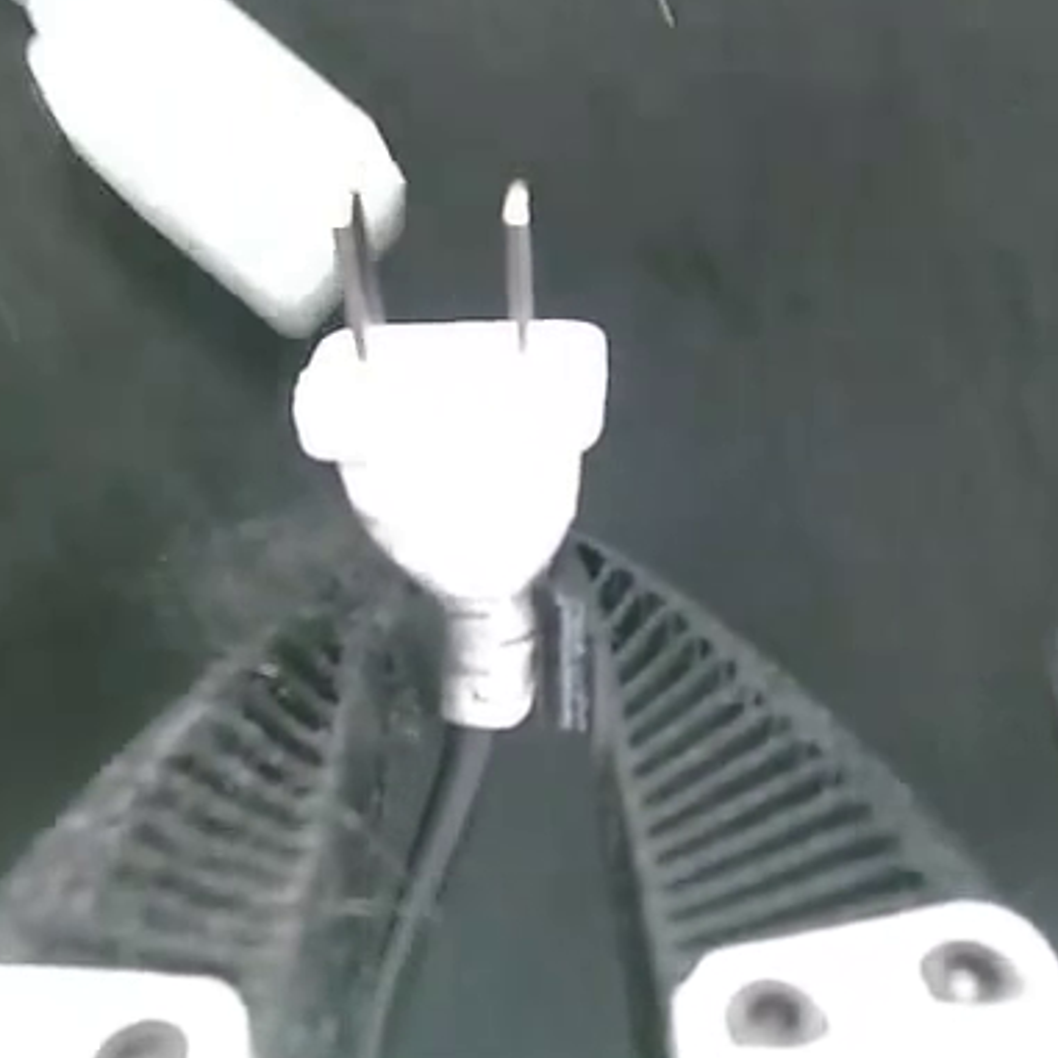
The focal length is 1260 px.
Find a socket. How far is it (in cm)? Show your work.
Position in the image: (215, 123)
Opposite edges: (135, 207), (274, 41)
Span in the image = sqrt((274 - 135)**2 + (207 - 41)**2) = 217 px
True span ~ 3.4 cm
Distance from the camera = focal length * true span / span in the image = 1260 * 3.4 / 217 = 19.7 cm
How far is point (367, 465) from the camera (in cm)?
10.8
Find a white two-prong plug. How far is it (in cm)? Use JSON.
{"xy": [451, 429], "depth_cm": 10.6}
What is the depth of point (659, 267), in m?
0.23
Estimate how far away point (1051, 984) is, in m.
0.07
